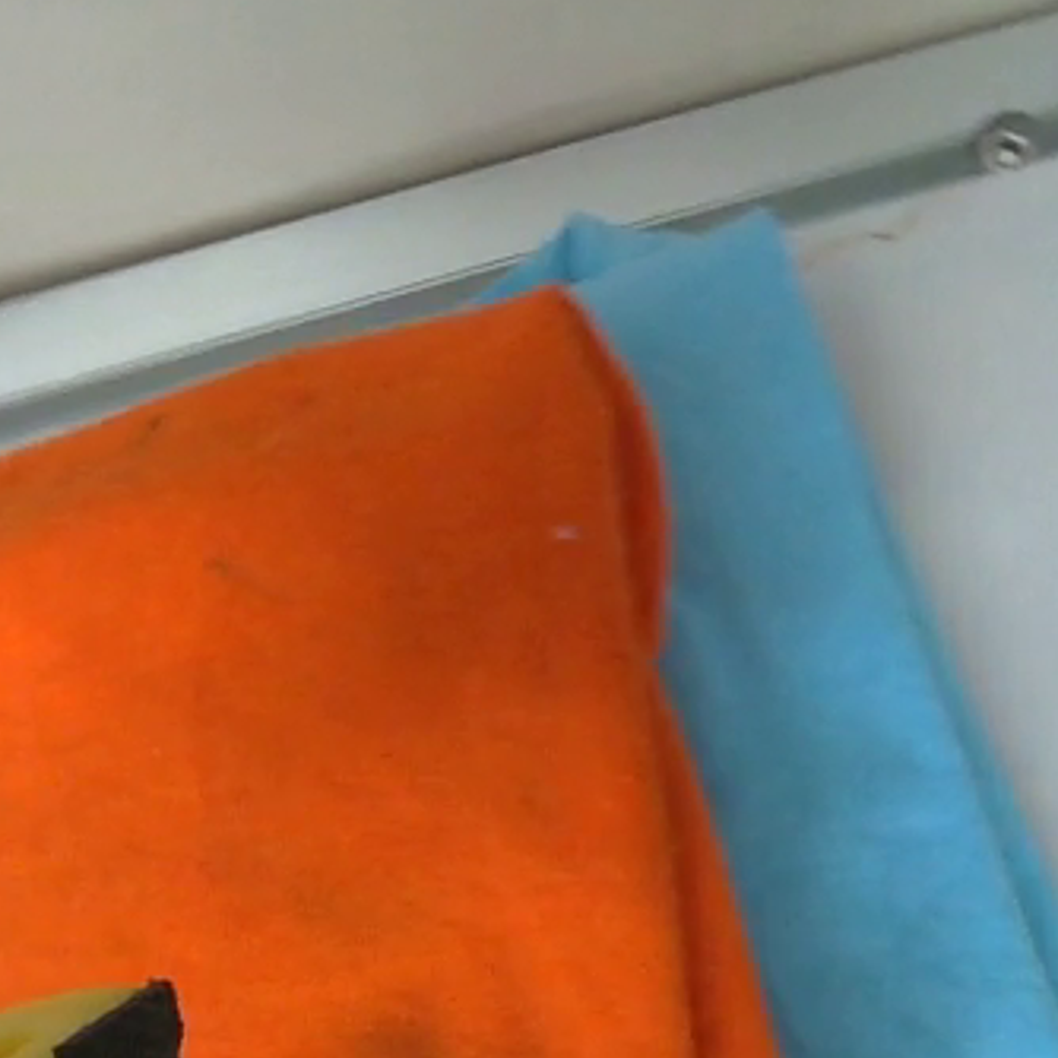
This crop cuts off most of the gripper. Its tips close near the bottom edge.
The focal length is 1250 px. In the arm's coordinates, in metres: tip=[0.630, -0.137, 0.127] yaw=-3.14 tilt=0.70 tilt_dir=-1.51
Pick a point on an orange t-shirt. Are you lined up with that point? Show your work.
Orange t-shirt: pixel (121, 771)
Where the gripper would land if lowered straight down: (690, 1001)
Offset right in the image ≈ -0.071 m
Offset up in the image ≈ 0.027 m
Image right, in the arm's axes = (cos(yaw), sin(yaw)) = (cos(-3.14), sin(-3.14)) = (-1.000, -0.002)
Image up, in the arm's axes = (-sin(yaw), cos(yaw)) = (0.002, -1.000)
Move = offset right × image right + offset up × image up = -0.071 × (-1.000, -0.002) + 0.027 × (0.002, -1.000) = (0.071, -0.027) m
New position = tip + move = (0.630, -0.137) + (0.071, -0.027) = (0.701, -0.164) m
Length of the move = √(0.071² + (-0.027)²) = 0.076 m
Lined up (within 0.02 m)? 0.076 ≥ 0.02, so no
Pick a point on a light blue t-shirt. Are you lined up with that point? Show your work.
Light blue t-shirt: pixel (898, 803)
Where the gripper would land if lowered straight down: (690, 1001)
Offset right in the image ≈ 0.029 m
Offset up in the image ≈ 0.026 m
Image right, in the arm's axes = (cos(yaw), sin(yaw)) = (cos(-3.14), sin(-3.14)) = (-1.000, -0.002)
Image up, in the arm's axes = (-sin(yaw), cos(yaw)) = (0.002, -1.000)
Move = offset right × image right + offset up × image up = 0.029 × (-1.000, -0.002) + 0.026 × (0.002, -1.000) = (-0.029, -0.026) m
New position = tip + move = (0.630, -0.137) + (-0.029, -0.026) = (0.601, -0.163) m
Length of the move = √((-0.029)² + (-0.026)²) = 0.039 m
Lined up (within 0.02 m)? 0.039 ≥ 0.02, so no
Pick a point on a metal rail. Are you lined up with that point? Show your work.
Metal rail: pixel (593, 178)
Where the gripper would land if lowered straight down: (690, 1001)
Offset right in the image ≈ -0.020 m
Offset up in the image ≈ 0.141 m
Image right, in the arm's axes = (cos(yaw), sin(yaw)) = (cos(-3.14), sin(-3.14)) = (-1.000, -0.002)
Image up, in the arm's axes = (-sin(yaw), cos(yaw)) = (0.002, -1.000)
Move = offset right × image right + offset up × image up = -0.020 × (-1.000, -0.002) + 0.141 × (0.002, -1.000) = (0.020, -0.141) m
New position = tip + move = (0.630, -0.137) + (0.020, -0.141) = (0.650, -0.278) m
Length of the move = √(0.020² + (-0.141)²) = 0.142 m
Lined up (within 0.02 m)? 0.142 ≥ 0.02, so no
